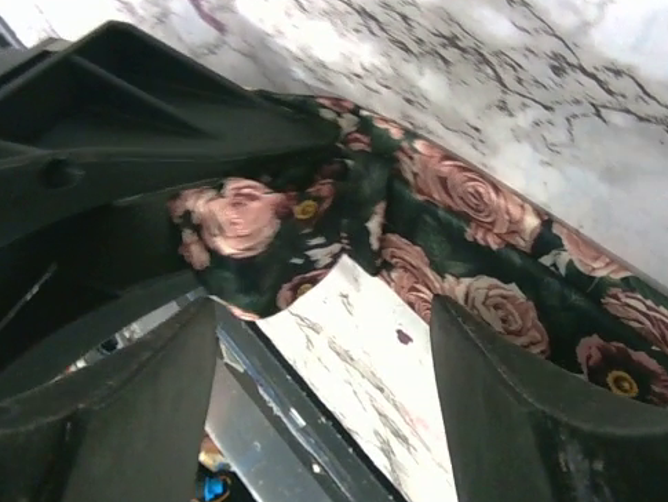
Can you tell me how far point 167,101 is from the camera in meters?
0.16

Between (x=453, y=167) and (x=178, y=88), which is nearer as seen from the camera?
(x=453, y=167)

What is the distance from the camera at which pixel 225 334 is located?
437 mm

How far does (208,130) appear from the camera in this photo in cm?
15.4

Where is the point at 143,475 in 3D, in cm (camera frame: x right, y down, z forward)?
(-3.3, 3.9, 9.6)

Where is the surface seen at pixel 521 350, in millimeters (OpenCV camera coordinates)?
(35, 19, 101)

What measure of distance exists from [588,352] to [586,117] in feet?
0.18

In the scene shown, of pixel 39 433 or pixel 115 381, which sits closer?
pixel 39 433

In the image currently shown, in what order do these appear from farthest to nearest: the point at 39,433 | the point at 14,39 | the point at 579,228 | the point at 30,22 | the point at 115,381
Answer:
the point at 14,39 > the point at 30,22 > the point at 579,228 > the point at 115,381 > the point at 39,433

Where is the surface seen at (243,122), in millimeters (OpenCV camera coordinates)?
(-27, -38, 160)

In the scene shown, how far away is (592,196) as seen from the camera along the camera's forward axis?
0.12 meters

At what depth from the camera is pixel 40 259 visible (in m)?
0.17

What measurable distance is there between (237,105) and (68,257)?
74 mm

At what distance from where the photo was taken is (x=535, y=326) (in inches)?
5.27

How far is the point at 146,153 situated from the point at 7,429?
0.290ft

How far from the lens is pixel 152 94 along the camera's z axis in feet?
0.54

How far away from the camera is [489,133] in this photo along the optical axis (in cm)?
12.8

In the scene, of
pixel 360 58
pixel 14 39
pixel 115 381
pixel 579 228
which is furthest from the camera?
pixel 14 39

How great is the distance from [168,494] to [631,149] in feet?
0.37

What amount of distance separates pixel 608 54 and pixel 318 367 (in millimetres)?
244

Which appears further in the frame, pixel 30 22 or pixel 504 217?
pixel 30 22

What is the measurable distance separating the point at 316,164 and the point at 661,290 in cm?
9.7

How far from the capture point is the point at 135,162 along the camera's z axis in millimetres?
139
